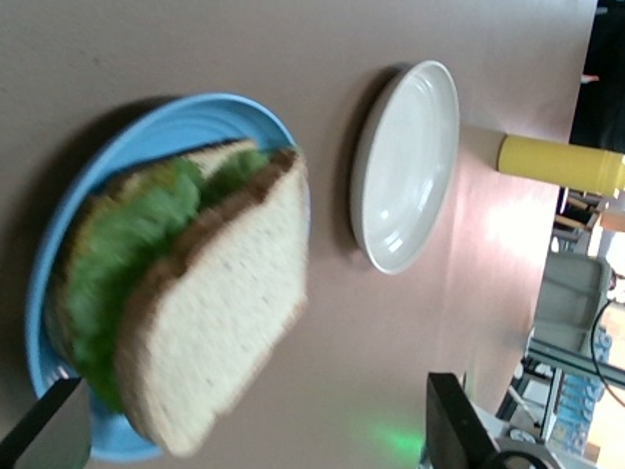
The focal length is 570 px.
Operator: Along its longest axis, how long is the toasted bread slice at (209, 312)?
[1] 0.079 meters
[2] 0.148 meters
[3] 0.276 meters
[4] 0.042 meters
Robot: 2
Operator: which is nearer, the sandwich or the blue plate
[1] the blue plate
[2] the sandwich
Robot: 2
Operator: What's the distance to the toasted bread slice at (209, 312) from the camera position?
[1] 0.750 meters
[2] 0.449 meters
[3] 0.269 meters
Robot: 3
